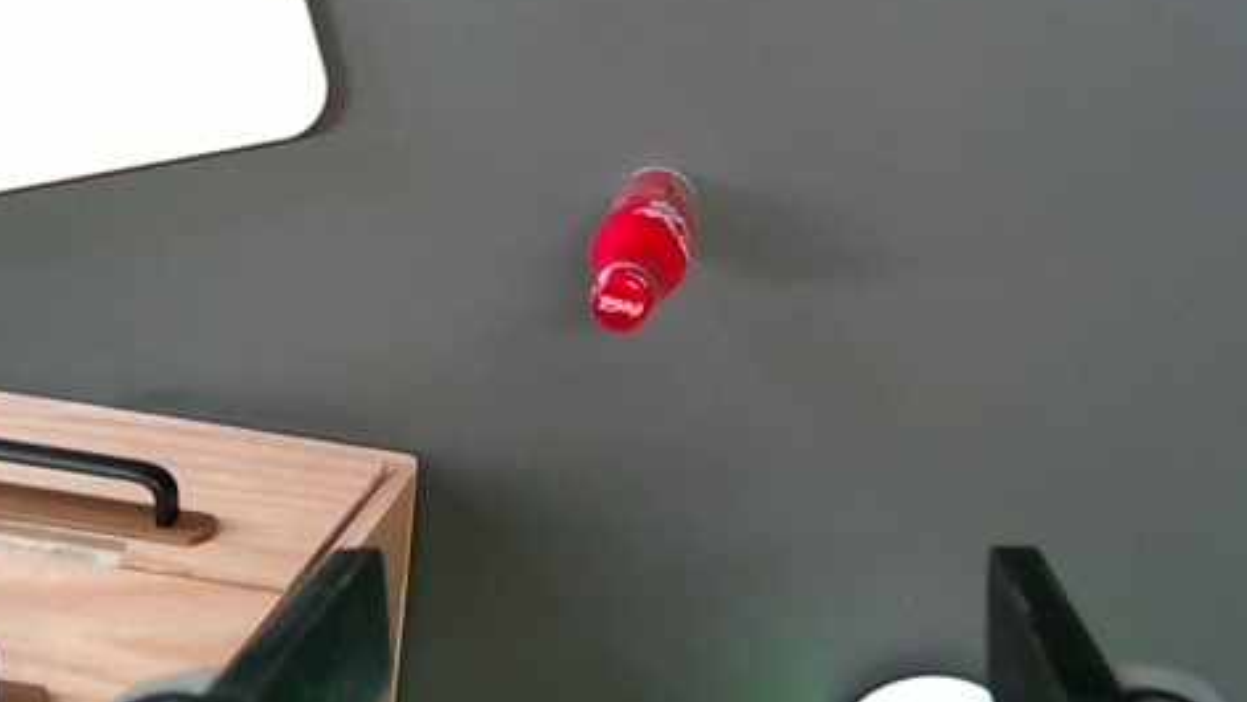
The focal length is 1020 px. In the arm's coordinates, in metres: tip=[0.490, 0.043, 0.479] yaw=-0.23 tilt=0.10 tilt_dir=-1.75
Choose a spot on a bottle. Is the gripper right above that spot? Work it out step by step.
Bottle: pixel (639, 247)
Going straight down, the gripper lands at: (722, 124)
Error right in the image ≈ -0.040 m
Error up in the image ≈ -0.041 m
Image right, in the arm's axes = (cos(yaw), sin(yaw)) = (cos(-0.23), sin(-0.23)) = (0.974, -0.228)
Image up, in the arm's axes = (-sin(yaw), cos(yaw)) = (0.228, 0.974)
Move = error right · image right + error up · image up = -0.040 · (0.974, -0.228) + (-0.041) · (0.228, 0.974) = (-0.048, -0.031) m
Goal = tip + move = (0.490, 0.043) + (-0.048, -0.031) = (0.442, 0.012) m
Distance to move = √((-0.048)² + (-0.031)²) = 0.057 m
Lined up (within 0.02 m)? 0.057 ≥ 0.02, so no
